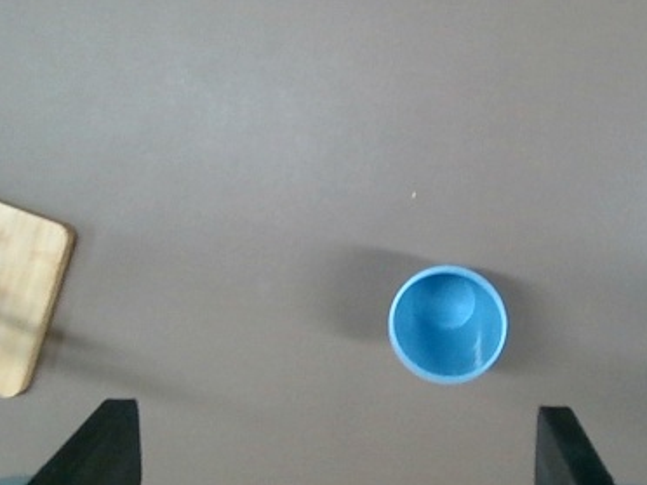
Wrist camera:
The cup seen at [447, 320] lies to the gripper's right.
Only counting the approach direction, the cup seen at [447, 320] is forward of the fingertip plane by 0.383 metres.
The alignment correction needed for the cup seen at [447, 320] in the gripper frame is 0.064 metres right and 0.080 metres down.
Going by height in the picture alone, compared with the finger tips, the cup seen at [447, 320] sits higher.
